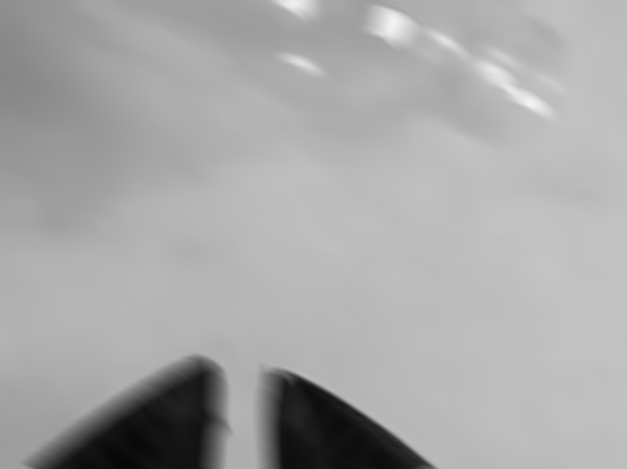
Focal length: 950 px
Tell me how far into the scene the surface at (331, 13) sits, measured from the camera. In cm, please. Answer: 17.5 centimetres.
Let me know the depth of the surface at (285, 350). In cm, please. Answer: 18.9 centimetres.
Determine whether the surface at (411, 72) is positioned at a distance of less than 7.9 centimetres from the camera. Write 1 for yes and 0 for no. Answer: 0
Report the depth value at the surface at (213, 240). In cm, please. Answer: 18.3 centimetres.
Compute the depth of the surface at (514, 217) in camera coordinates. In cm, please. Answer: 19.2 centimetres.
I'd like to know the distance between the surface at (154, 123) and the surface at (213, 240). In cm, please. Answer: 2.5 centimetres.
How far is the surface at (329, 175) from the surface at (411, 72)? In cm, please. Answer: 2.5 centimetres.
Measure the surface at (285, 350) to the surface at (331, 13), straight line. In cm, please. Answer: 6.5 centimetres.
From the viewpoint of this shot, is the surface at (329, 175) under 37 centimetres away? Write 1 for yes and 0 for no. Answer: 1
